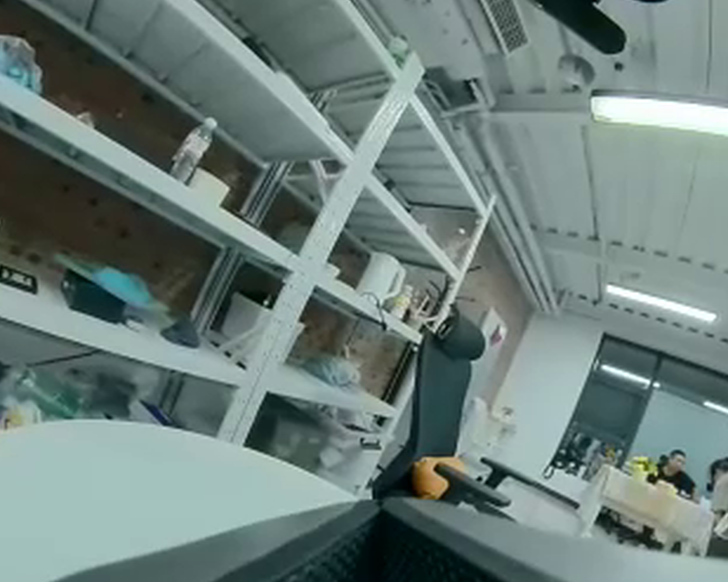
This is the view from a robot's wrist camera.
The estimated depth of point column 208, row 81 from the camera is 1.06m.
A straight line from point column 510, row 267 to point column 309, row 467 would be 3.41m long.
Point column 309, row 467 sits 1.42m from the camera.
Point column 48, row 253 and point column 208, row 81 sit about 0.85m from each other.
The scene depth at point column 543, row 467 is 4.07m.
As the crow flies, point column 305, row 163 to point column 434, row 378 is 1.11m.
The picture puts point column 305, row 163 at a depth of 1.60m.
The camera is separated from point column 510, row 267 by 4.01m.
